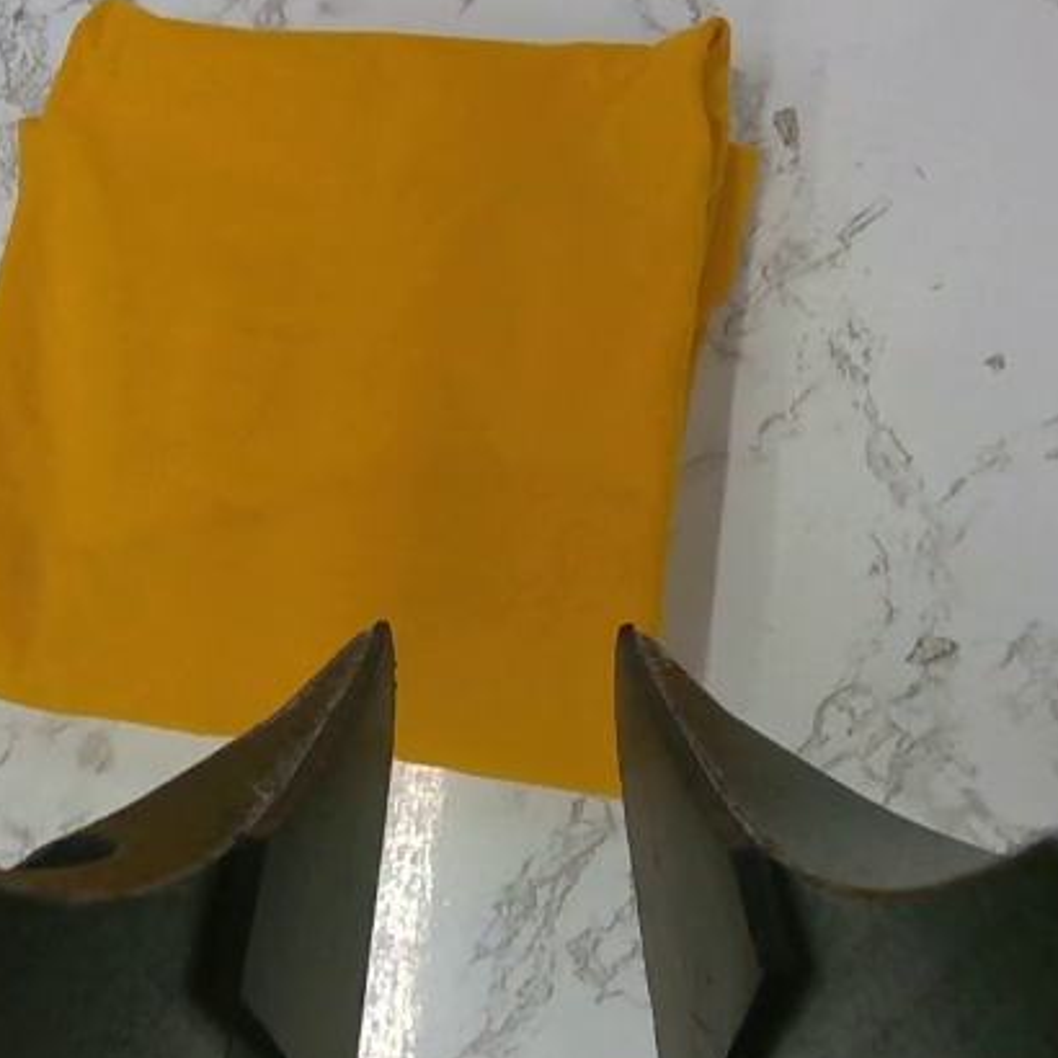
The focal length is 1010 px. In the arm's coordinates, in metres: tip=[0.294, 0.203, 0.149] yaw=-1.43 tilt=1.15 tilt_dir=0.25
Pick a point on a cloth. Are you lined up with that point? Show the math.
Cloth: at (352, 305)
Spot straight below the gripper: (627, 723)
Gap right in the picture ~ -0.073 m
Gap up in the picture ~ 0.119 m
Picture right, in the arm's axes = (cos(yaw), sin(yaw)) = (cos(-1.43), sin(-1.43)) = (0.140, -0.990)
Picture up, in the arm's axes = (-sin(yaw), cos(yaw)) = (0.990, 0.140)
Move = gap right * picture right + gap up * picture up = -0.073 * (0.140, -0.990) + 0.119 * (0.990, 0.140) = (0.108, 0.089) m
New position = tip + move = (0.294, 0.203) + (0.108, 0.089) = (0.402, 0.292) m
Distance to move = sqrt(0.108**2 + 0.089**2) = 0.140 m
Lined up (within 0.02 m)? 0.140 >= 0.02, so no
